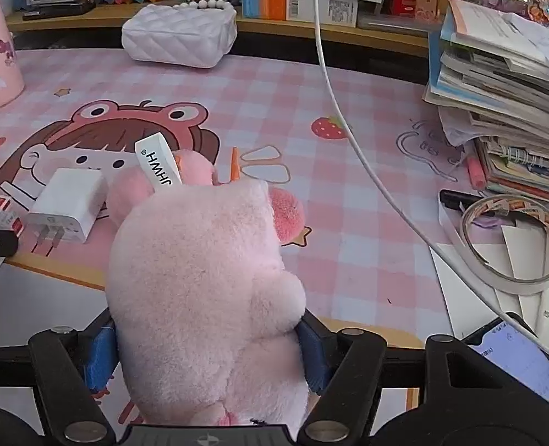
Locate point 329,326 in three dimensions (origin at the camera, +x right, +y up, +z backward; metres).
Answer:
(0.032, -0.058, -0.225)

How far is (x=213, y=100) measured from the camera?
1.287 feet

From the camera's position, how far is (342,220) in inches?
11.20

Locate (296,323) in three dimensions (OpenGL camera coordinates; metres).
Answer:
(0.007, -0.029, -0.117)

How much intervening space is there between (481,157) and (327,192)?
14.6 cm

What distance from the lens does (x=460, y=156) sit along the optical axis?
0.349 m

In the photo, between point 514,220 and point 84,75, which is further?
point 84,75

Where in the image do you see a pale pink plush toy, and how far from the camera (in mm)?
(207, 284), 109 mm

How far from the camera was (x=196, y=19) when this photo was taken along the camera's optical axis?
1.370 feet

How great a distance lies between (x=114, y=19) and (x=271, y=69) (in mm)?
248

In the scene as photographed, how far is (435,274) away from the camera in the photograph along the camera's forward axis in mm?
254

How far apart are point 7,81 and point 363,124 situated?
396mm

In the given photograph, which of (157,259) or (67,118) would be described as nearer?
(157,259)

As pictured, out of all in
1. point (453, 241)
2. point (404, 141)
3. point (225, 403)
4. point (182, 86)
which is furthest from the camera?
point (182, 86)

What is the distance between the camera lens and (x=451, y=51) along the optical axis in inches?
11.12

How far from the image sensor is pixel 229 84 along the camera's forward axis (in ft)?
1.377

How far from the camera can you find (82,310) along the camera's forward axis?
0.720 feet
